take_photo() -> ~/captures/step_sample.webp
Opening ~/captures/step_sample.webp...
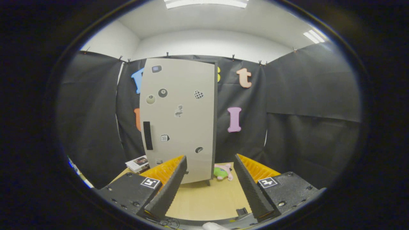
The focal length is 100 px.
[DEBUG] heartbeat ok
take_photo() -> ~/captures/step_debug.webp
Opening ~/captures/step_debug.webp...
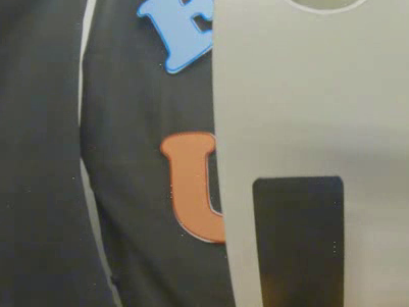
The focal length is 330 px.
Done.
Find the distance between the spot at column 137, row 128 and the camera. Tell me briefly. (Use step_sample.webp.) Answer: About 1012 mm.
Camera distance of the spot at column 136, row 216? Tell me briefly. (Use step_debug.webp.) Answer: It's 967 mm away.
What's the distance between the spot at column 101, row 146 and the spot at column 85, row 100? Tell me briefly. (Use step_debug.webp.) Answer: 192 mm
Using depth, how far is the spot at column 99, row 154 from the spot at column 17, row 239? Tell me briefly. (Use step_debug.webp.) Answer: Approximately 388 mm.
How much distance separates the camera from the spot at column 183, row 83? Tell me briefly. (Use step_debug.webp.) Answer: It's 912 mm away.
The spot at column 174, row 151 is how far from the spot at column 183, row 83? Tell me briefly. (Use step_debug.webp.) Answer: Roughly 212 mm in a straight line.
